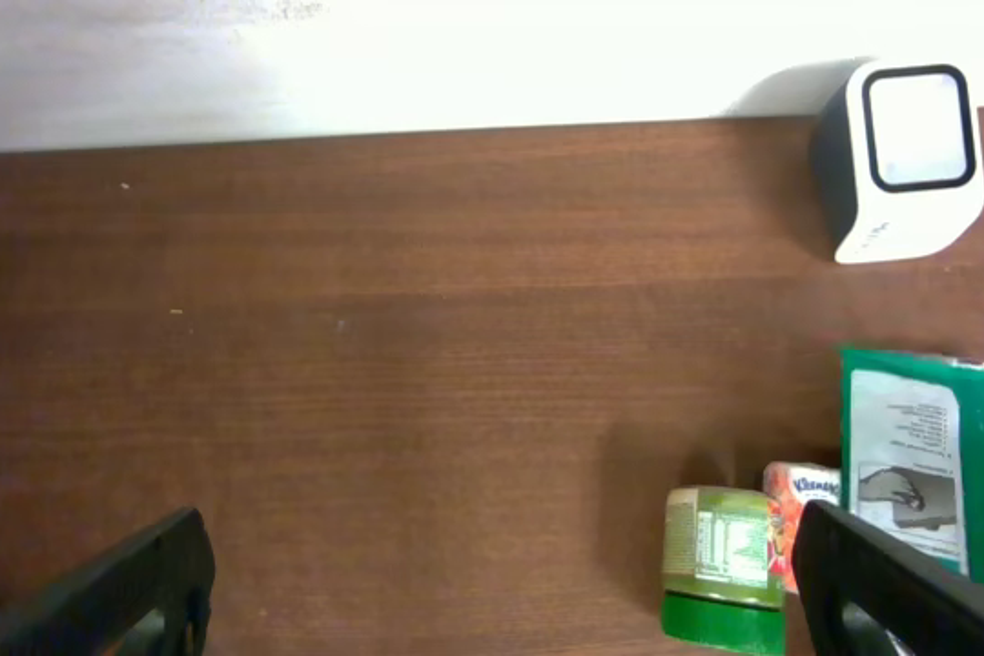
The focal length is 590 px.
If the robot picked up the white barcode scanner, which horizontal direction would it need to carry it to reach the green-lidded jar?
Left.
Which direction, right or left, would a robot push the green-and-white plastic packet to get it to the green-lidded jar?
Left.
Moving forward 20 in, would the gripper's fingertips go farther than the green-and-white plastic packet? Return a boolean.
True
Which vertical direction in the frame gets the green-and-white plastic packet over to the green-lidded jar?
Down.
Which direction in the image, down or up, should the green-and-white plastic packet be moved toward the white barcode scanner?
Up.
